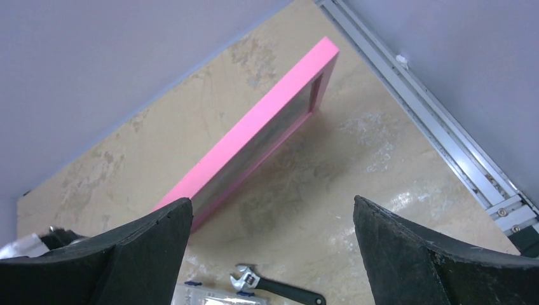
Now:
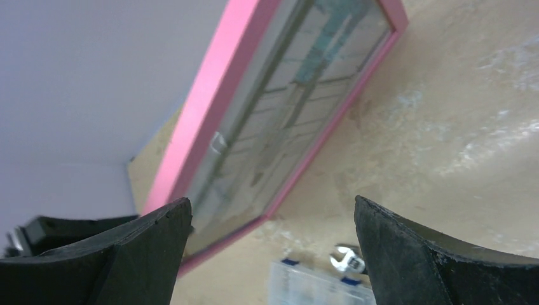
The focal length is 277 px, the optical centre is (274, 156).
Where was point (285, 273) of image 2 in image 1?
[188, 293]
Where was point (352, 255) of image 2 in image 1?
[249, 273]
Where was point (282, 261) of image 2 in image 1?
[186, 283]
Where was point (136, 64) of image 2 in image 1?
[66, 93]
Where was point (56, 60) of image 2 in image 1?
out of view
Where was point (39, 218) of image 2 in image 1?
moved
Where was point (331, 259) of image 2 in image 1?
[230, 278]
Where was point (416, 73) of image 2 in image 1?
[301, 129]
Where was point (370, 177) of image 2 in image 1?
[266, 205]
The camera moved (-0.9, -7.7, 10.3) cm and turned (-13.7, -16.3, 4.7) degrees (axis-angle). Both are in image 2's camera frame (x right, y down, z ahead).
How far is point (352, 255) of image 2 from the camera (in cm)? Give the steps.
Match in image 1: (249, 273)
Lens distortion: small
Without the rotation = (249, 273) rotated by (13.7, 16.3, -4.7) degrees = (335, 200)
Disparity in y = 200 - 255 = -55 px
Pixels from centre = 200 - 156 = 44 px
Depth = (focal length * move down - pixels from centre * move ahead) / disparity = (277 * (-7.7) - 44 * 10.3) / (-55) = (-2132.9 - 453.2) / (-55) = -2586.1 / (-55) = 47.0 cm
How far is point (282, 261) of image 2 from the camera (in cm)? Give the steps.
Match in image 1: (186, 283)
Lens distortion: small
Without the rotation = (186, 283) rotated by (13.7, 16.3, -4.7) degrees = (278, 209)
Disparity in y = 209 - 261 = -52 px
Pixels from centre = 209 - 156 = 53 px
Depth = (focal length * move down - pixels from centre * move ahead) / disparity = (277 * (-7.7) - 53 * 10.3) / (-52) = (-2132.9 - 545.9) / (-52) = -2678.8 / (-52) = 51.5 cm
